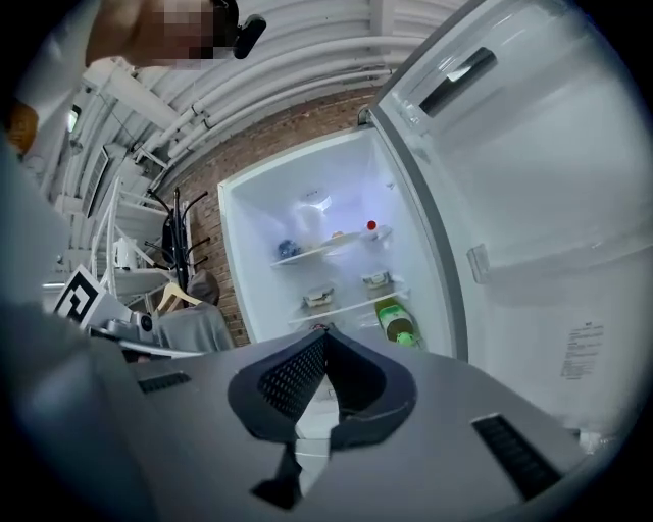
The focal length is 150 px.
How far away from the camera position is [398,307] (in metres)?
0.50

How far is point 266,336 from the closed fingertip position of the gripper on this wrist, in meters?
0.32

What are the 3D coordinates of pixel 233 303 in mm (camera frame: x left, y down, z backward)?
(667, 323, -979)

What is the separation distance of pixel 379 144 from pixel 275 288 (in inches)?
19.99

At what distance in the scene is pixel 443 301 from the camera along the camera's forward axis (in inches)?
10.21

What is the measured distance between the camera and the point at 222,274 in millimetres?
994

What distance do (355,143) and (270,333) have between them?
549mm

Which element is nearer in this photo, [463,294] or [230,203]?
[463,294]

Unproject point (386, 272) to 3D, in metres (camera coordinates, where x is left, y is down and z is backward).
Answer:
(-0.230, 0.056, -0.573)

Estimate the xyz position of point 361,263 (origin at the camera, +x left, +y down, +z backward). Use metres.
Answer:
(-0.168, 0.026, -0.728)

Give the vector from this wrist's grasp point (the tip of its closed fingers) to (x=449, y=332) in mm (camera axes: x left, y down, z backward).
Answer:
(-265, 104, -148)

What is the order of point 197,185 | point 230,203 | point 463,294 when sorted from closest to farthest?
point 463,294
point 230,203
point 197,185

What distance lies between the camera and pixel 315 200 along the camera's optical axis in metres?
0.56

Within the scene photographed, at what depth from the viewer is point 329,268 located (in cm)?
74.6

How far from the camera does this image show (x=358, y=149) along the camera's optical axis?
1.190 ft

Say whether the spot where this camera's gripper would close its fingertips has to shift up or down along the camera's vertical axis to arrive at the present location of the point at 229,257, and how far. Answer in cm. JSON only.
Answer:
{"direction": "up", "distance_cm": 5.5}

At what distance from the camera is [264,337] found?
346 mm

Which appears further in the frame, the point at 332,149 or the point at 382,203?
the point at 382,203

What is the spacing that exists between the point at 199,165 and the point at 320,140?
160.0 centimetres

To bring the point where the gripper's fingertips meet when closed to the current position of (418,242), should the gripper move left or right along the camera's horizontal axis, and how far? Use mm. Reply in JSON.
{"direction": "right", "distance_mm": 206}

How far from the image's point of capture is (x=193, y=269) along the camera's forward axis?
0.56m

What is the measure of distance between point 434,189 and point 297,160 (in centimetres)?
32.0

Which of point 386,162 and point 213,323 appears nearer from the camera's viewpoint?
point 386,162

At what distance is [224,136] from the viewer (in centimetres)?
106.5

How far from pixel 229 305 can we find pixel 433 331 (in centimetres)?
118.9

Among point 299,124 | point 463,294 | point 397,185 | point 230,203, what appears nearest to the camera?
point 463,294

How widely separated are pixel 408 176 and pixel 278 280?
1.573 ft
